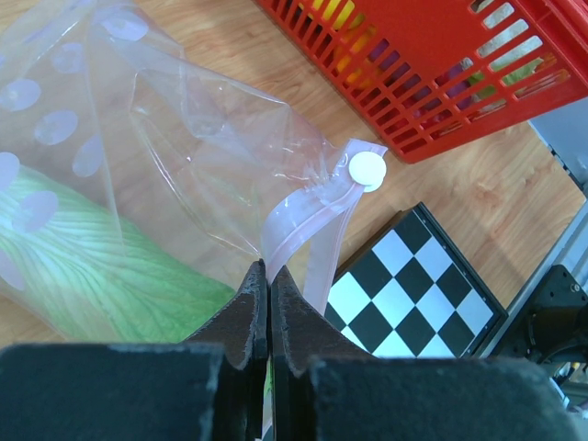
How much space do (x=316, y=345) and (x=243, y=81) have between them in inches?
15.86

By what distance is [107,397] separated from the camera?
0.03 meters

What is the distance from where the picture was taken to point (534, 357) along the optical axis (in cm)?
47.3

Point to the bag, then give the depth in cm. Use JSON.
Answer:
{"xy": [181, 120], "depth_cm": 35.8}

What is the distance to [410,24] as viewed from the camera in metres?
0.35

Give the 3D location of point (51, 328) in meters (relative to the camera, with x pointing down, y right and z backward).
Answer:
(0.087, -0.196, -0.308)

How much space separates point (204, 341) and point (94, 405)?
0.05 metres

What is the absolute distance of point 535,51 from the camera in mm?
294

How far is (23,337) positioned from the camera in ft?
0.98

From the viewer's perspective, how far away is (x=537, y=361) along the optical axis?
1.551 feet

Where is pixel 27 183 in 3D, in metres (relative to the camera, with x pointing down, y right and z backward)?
(-0.027, -0.193, -0.275)

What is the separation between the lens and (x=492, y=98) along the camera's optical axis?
13.56 inches

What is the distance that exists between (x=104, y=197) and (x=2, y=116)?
11.1 centimetres

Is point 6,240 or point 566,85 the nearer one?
point 6,240

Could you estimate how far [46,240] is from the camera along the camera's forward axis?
0.874 feet

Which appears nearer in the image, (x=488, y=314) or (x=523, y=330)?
(x=488, y=314)

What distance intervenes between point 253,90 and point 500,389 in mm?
428
